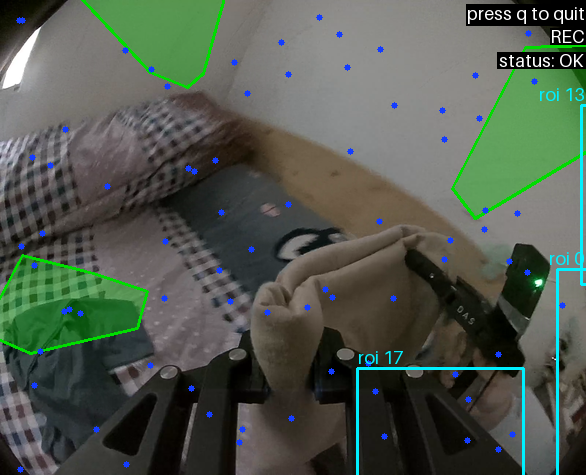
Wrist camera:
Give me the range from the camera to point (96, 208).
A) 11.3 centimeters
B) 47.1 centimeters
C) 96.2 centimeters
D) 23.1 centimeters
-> B
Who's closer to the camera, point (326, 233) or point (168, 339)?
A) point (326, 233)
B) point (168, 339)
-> B
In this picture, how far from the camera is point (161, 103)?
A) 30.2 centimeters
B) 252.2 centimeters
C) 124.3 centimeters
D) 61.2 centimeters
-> D
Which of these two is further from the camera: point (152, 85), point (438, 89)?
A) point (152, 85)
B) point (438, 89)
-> A
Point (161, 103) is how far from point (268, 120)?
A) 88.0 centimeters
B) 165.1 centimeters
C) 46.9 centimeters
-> C
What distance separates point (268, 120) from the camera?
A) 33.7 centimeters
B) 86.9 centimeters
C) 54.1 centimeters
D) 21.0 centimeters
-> B
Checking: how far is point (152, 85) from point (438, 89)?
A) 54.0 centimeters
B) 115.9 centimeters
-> B
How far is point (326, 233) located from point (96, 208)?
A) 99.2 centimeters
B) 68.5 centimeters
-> B
